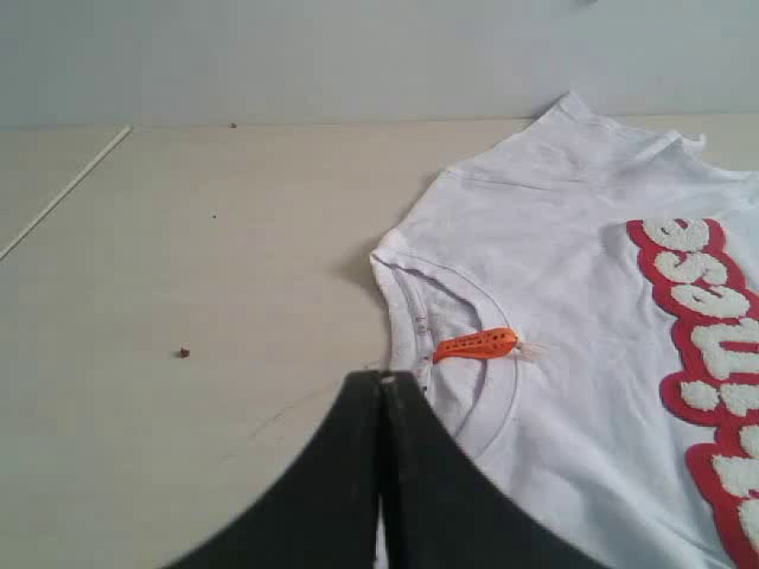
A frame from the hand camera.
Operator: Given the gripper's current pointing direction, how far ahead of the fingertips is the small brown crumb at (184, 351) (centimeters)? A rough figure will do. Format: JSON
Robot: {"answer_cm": 24}
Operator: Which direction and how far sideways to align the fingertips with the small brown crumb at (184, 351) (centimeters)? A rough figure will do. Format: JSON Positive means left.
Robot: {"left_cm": 13}
